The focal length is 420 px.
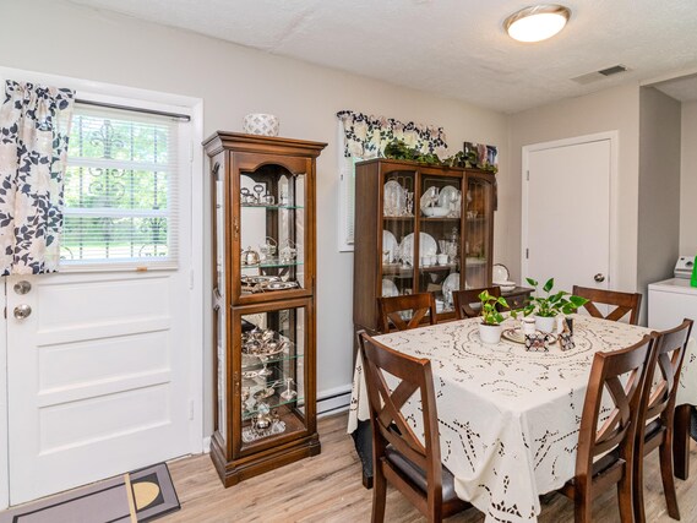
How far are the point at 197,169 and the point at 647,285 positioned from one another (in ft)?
11.6

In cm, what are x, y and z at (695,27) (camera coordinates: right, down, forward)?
(197, -133, 235)

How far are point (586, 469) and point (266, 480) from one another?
65.2 inches

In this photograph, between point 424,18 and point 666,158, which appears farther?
point 666,158

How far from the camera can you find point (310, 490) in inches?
89.2

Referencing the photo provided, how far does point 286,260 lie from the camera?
2628 mm

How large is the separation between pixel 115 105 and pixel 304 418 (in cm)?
207

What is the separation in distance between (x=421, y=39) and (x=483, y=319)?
1.71 meters

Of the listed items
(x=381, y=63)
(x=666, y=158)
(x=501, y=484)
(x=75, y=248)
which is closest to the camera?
(x=501, y=484)

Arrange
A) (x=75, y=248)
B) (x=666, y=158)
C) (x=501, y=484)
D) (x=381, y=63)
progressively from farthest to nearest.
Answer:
(x=666, y=158) → (x=381, y=63) → (x=75, y=248) → (x=501, y=484)

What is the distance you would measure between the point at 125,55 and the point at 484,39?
2.05 m

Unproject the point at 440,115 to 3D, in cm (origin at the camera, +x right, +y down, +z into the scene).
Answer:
(80, -127, 365)

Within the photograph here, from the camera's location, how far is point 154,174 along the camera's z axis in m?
2.49

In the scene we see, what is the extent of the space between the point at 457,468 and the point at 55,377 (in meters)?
2.07

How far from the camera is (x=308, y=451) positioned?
2580mm

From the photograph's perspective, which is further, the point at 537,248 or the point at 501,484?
the point at 537,248

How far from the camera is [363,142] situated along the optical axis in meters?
3.17

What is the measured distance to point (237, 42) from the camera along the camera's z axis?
104 inches

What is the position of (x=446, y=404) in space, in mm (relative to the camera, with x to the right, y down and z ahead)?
(373, 545, 1599)

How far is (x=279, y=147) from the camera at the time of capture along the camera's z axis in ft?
7.83

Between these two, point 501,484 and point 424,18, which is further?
point 424,18

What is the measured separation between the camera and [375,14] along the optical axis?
7.41 feet

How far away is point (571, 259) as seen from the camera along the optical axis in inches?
146
